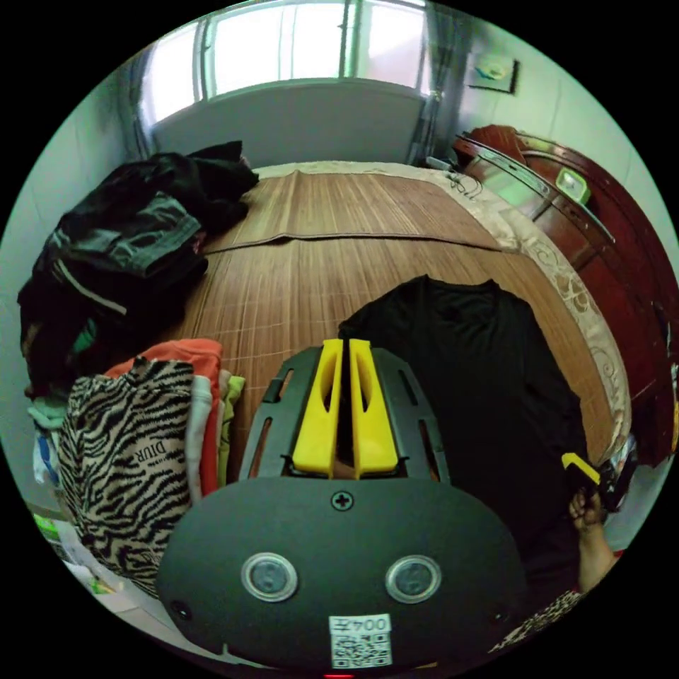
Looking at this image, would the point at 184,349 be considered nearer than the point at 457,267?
Yes

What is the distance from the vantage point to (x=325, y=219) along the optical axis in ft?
1.716

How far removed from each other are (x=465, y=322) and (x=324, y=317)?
0.290 meters

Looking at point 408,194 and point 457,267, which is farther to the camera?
point 408,194

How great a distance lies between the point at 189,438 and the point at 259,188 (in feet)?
3.167

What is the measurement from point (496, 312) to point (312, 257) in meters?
0.463

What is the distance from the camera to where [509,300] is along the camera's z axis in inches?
16.16

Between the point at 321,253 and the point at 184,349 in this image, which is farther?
the point at 321,253

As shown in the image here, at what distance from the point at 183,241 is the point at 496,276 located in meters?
0.848

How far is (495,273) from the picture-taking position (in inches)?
18.49

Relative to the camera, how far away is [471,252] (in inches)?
19.82

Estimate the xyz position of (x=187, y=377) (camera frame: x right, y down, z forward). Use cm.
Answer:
(-17.7, 3.7, 18.7)

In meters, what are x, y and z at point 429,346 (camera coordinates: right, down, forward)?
(0.161, 0.003, 0.340)

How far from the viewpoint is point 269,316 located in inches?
14.24

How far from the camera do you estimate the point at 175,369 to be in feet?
0.583

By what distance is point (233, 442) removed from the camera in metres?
0.256

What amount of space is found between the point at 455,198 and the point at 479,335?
0.864m

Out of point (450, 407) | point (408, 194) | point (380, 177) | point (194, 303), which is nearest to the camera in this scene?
point (450, 407)

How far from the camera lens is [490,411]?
28.0cm

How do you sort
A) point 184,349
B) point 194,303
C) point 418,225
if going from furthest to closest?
point 418,225 > point 194,303 > point 184,349

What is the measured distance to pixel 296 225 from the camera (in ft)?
1.635

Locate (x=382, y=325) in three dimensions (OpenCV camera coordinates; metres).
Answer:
(0.075, -0.037, 0.353)

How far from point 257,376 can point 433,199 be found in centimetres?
96.6
